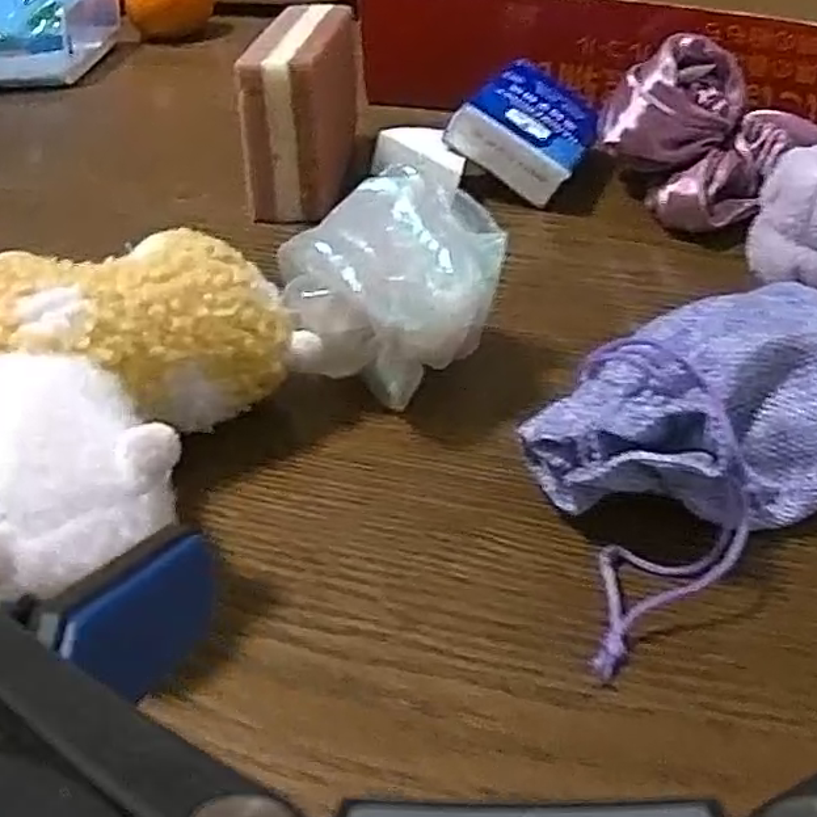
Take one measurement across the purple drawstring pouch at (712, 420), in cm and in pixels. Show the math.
True span: about 6.9 cm
Edges: (653, 320), (776, 528)
Apparent span = sqrt((776 - 653)^2 + (528 - 320)^2) = 242 px
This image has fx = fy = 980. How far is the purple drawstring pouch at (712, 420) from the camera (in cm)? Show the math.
Depth = focal length * true span / apparent span = 980 * 6.9 / 242 = 27.9 cm
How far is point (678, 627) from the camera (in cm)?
22.2
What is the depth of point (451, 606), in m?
0.23
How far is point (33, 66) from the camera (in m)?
0.53
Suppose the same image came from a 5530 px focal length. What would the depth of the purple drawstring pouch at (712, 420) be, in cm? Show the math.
Depth = focal length * true span / apparent span = 5530 * 6.9 / 242 = 157.7 cm
